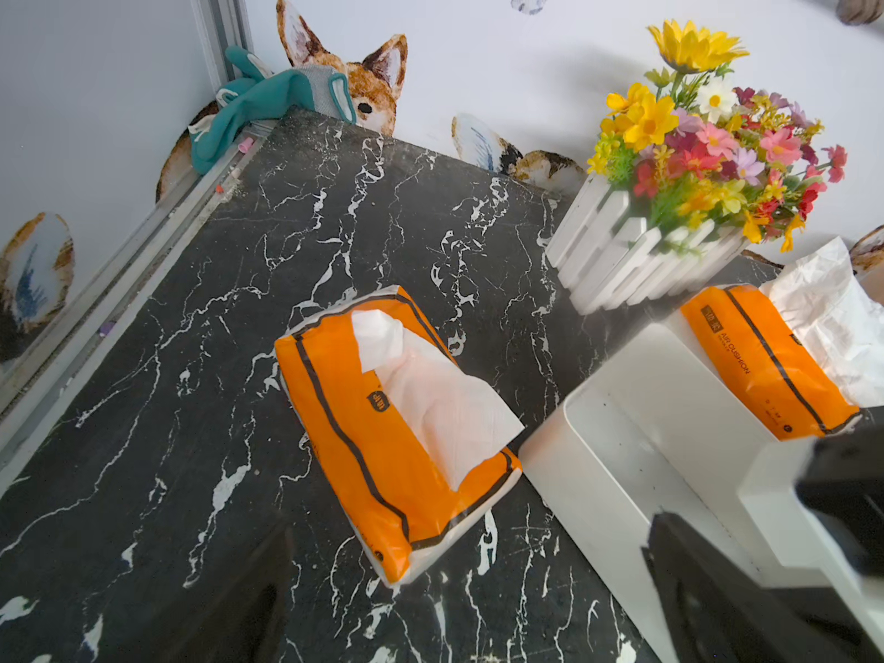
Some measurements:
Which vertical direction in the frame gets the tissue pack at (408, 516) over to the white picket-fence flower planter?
Up.
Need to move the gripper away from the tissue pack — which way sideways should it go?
Right.
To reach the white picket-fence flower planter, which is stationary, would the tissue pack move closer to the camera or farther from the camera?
Farther.
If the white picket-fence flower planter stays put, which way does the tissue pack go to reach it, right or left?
Right.
